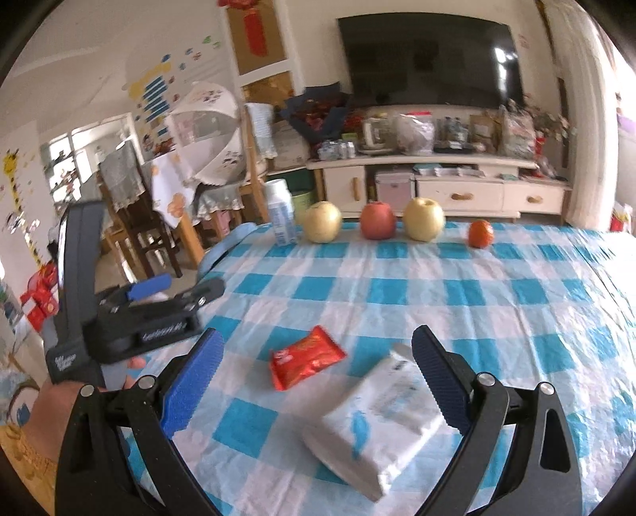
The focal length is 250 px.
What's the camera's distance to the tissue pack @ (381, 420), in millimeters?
166 mm.
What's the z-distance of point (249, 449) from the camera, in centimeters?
17.4 cm.
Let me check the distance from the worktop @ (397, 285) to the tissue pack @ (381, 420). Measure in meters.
0.208 m.
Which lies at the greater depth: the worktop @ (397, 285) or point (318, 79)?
Point (318, 79).
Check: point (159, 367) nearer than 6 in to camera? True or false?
False.
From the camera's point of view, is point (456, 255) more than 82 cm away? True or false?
False.
